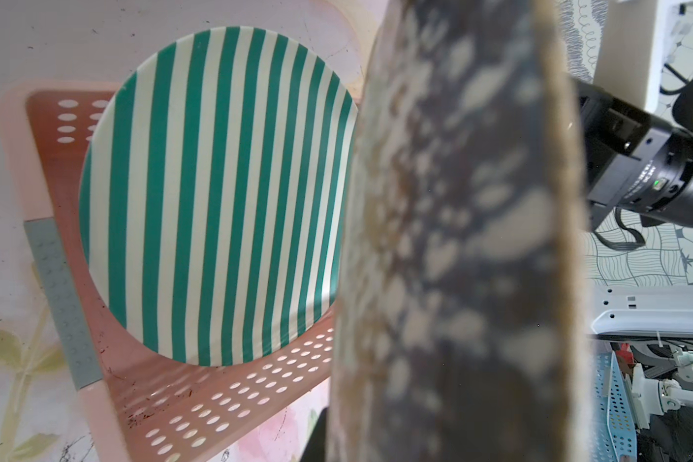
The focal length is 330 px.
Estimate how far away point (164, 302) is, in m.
0.226
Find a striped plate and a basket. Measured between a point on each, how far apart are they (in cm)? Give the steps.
Striped plate: at (212, 186), depth ≈ 23.4 cm
Basket: at (167, 411), depth ≈ 24.4 cm
Offset across the image ≈ 15.8 cm
Depth offset = 24.4 - 23.4 = 1.0 cm
Total distance = sqrt(offset across the image^2 + depth offset^2) = sqrt(15.8^2 + 1.0^2) = 15.8 cm
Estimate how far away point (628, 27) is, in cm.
19.3
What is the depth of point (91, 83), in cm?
17.7
